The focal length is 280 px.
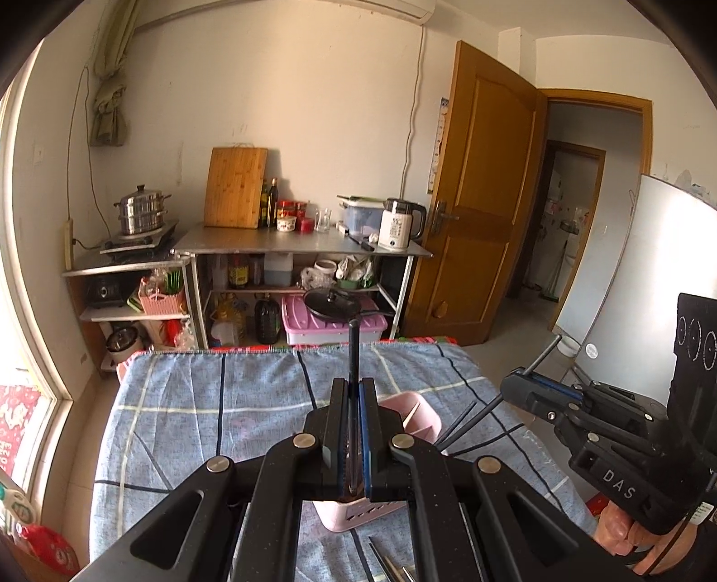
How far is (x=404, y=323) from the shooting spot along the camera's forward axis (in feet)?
5.474

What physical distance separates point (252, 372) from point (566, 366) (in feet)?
8.202

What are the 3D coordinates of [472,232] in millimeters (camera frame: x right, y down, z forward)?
(660, -351, 1505)

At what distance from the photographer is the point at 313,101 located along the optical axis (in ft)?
4.146

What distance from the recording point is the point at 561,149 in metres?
2.164

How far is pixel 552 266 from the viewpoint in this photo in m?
3.198

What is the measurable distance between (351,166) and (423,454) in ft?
5.313

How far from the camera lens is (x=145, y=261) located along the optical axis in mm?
915

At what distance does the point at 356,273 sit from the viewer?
163.6cm

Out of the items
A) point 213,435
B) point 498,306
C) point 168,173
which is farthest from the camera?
point 498,306

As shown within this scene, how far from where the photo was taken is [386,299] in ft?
5.196

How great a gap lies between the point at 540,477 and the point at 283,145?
5.483 feet

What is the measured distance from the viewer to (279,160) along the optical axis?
4.478 ft

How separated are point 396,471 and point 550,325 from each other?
10.493 ft

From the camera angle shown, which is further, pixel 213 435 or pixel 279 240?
pixel 279 240

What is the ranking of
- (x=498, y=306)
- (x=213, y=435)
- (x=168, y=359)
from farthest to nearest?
(x=498, y=306)
(x=168, y=359)
(x=213, y=435)

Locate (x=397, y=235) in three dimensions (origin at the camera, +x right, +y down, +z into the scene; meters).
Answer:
(0.181, -0.257, 1.270)

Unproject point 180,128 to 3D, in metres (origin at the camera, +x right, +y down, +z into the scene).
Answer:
(-0.946, -0.909, 1.086)

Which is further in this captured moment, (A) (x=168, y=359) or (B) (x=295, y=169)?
(B) (x=295, y=169)

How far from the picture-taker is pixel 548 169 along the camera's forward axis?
2.426m

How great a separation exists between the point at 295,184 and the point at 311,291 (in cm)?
60.5

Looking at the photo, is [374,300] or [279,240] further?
[374,300]

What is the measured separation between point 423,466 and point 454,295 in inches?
68.03
